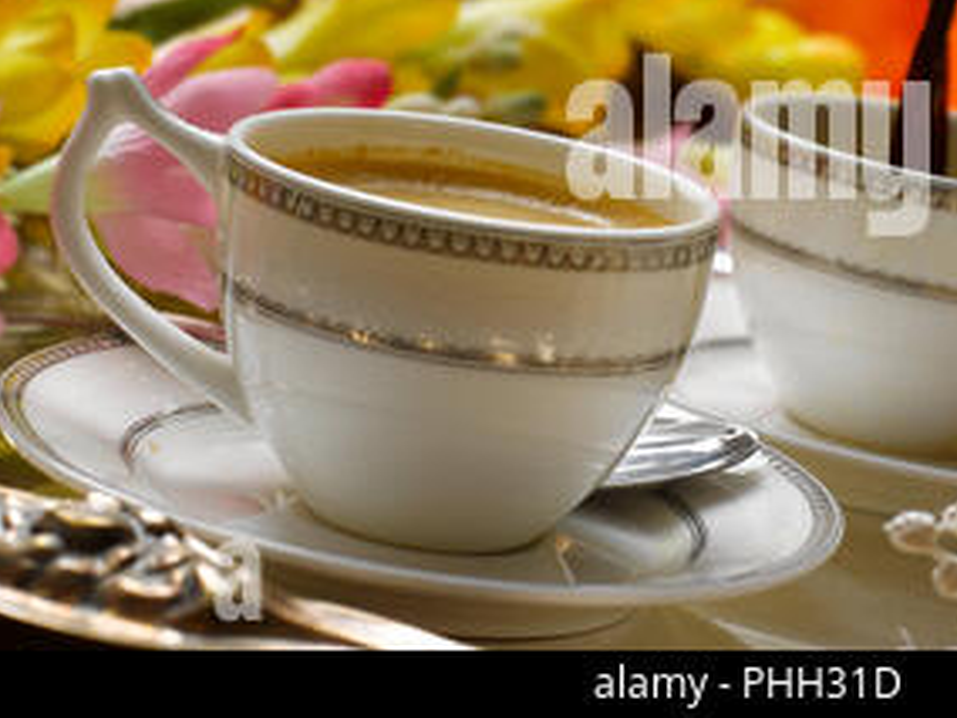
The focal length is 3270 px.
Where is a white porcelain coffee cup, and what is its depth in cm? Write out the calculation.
Pixel: (412, 321)
Opposite edges: (55, 200), (655, 402)
Span in pixels = √((655 - 55)² + (402 - 200)²) = 633 px
Real span ≈ 10.2 cm
Distance from the camera = focal length × real span / span in pixels = 3270 × 10.2 / 633 = 52.7 cm
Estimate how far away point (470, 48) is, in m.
0.795
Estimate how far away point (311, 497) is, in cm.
54.0
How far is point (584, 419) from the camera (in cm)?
53.4
